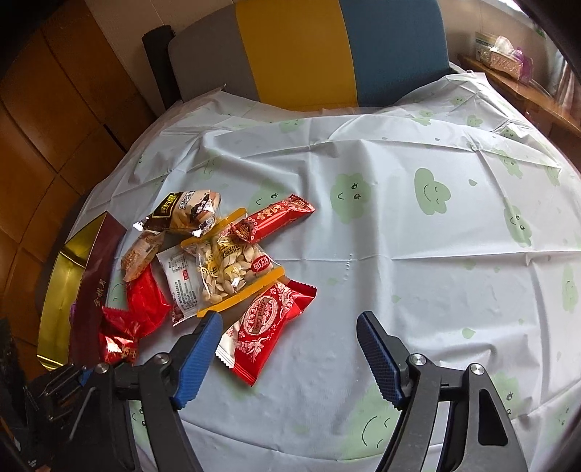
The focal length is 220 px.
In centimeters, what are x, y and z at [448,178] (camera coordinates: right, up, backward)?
(18.8, 8.9, -20.3)

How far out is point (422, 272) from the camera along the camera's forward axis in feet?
0.55

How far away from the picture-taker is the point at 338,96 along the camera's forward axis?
652mm

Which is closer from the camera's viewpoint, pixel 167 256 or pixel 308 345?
pixel 308 345

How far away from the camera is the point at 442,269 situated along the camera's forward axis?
6.40 inches

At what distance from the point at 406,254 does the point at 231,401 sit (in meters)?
0.20

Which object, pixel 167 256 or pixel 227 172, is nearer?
pixel 167 256

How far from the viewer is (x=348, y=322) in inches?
6.48

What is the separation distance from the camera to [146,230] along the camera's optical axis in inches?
9.28

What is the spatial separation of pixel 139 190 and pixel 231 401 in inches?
16.11

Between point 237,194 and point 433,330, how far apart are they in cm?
25.4

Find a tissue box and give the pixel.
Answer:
(502, 57)

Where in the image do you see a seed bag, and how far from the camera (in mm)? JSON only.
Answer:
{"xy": [231, 269], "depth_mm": 190}

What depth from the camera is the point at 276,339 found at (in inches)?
6.21

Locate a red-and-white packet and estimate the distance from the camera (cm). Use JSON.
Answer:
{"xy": [263, 327], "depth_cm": 16.3}

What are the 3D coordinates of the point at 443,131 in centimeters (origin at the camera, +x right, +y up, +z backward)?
(23.7, 18.7, -24.1)

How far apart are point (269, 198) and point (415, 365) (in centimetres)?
22.2

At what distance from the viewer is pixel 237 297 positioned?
182 mm

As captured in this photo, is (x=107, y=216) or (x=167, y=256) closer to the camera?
(x=167, y=256)

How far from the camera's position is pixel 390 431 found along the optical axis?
11.1 centimetres
